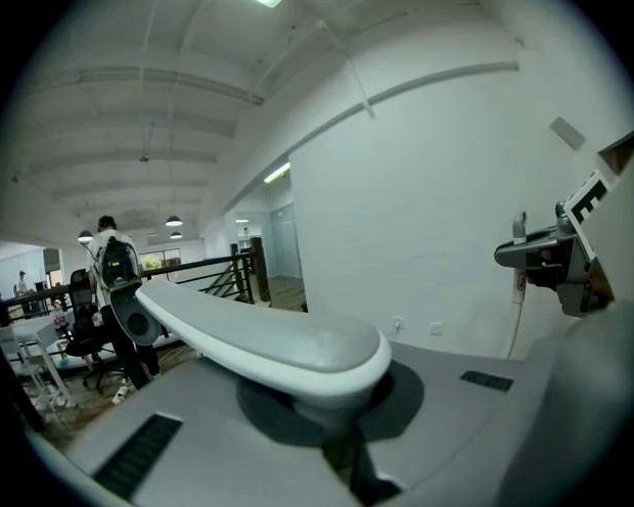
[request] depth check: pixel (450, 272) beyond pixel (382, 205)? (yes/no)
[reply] No.
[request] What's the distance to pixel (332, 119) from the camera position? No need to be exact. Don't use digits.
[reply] One thousand one hundred eleven millimetres.
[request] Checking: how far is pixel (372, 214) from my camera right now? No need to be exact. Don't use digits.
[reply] One thousand eighty-eight millimetres.
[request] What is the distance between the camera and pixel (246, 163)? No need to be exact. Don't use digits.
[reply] Two thousand two hundred seventy-one millimetres.
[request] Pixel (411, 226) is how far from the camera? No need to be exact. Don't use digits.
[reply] Nine hundred seventeen millimetres.
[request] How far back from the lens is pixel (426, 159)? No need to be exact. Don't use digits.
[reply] Seven hundred seventy millimetres.
